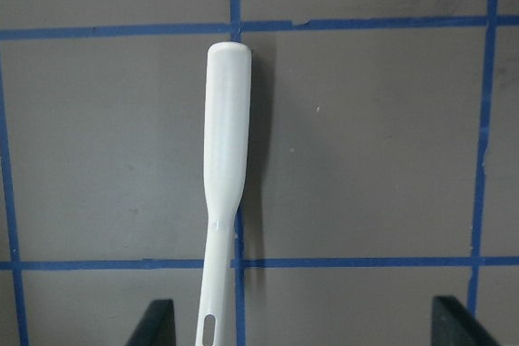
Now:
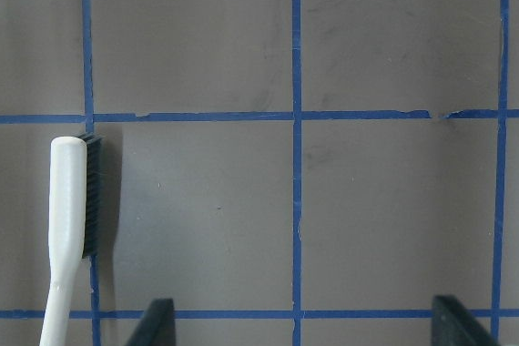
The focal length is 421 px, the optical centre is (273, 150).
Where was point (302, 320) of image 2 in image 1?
[481, 267]
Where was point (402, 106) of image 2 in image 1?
out of view
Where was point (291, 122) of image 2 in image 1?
[484, 29]
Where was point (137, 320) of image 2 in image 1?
[289, 269]
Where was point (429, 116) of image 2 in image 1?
out of view
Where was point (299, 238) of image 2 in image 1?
[484, 171]
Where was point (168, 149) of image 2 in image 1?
[331, 65]
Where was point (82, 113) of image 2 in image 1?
[227, 21]
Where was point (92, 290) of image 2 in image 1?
[236, 235]
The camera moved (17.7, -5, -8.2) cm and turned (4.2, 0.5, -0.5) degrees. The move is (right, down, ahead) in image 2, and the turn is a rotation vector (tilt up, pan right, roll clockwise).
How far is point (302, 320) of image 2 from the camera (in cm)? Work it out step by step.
Match in image 1: (481, 267)
Lens distortion: small
With the camera's turn undone = (481, 267) rotated by (-4.2, -0.5, 0.5) degrees = (480, 302)
Parallax in x = 480 - 302 = 178 px
Pixels from centre = 480 - 273 = 207 px
Depth = (focal length × move right - pixels from centre × move ahead) / parallax = (421 × 17.7 - 207 × (-8.2)) / 178 = (7451.7 - (-1697.4)) / 178 = 9149.1 / 178 = 51.4 cm
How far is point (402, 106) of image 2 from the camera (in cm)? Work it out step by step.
Match in image 1: out of view, so can't triangulate
Estimated depth ≈ 48.7 cm
